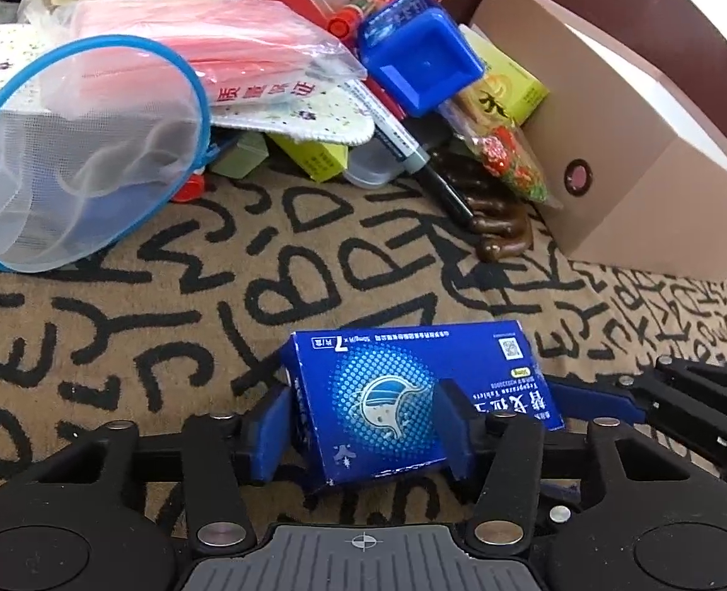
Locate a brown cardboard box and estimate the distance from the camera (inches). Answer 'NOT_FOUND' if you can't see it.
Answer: column 644, row 157, 10 inches
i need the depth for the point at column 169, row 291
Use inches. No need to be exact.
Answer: 7 inches
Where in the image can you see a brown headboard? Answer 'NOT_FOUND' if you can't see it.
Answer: NOT_FOUND
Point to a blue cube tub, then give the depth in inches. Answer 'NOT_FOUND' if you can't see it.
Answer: column 417, row 57, 9 inches
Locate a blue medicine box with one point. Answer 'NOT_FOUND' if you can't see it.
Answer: column 403, row 393
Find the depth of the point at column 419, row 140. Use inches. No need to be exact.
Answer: 10 inches
